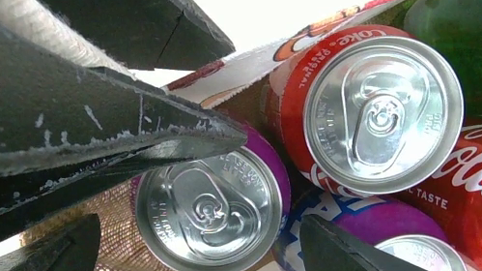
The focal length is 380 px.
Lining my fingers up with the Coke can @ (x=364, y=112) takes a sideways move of 5.6 cm to the right.
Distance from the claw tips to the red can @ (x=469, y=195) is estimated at 9.9 cm.
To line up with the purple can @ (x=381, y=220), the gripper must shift right.
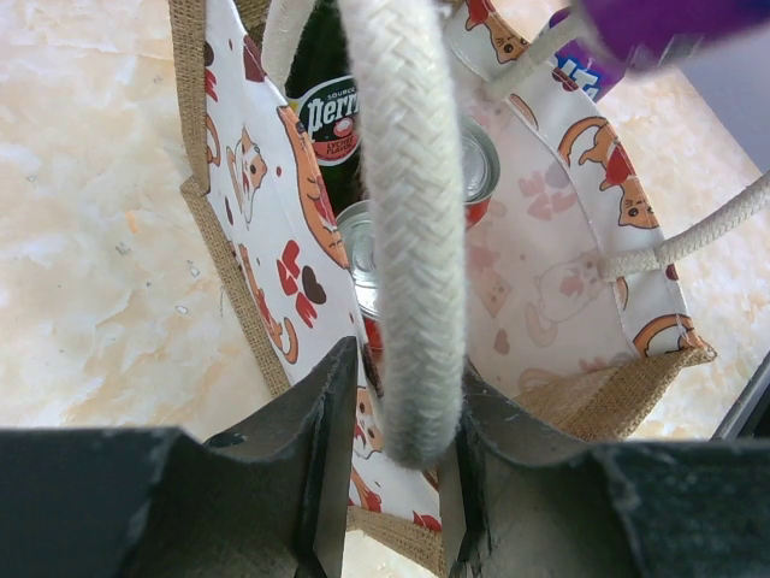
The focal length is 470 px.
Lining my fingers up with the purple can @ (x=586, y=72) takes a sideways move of 12.6 cm to the right.
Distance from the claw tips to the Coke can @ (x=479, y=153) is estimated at 12.3 cm.
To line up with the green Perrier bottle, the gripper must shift left.
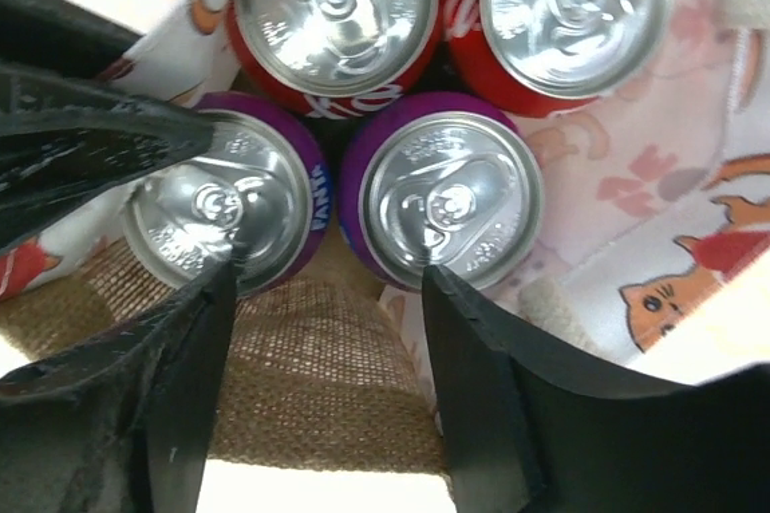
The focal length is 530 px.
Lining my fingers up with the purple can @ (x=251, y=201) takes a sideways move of 2.0 cm to the left.
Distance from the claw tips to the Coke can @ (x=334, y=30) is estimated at 6.5 cm.
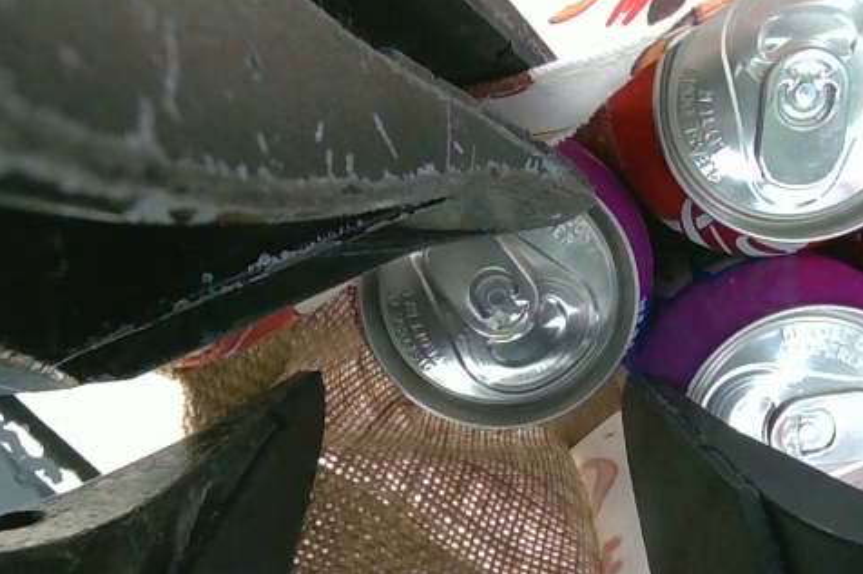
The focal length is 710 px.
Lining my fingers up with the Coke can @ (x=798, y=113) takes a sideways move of 5.8 cm to the right.
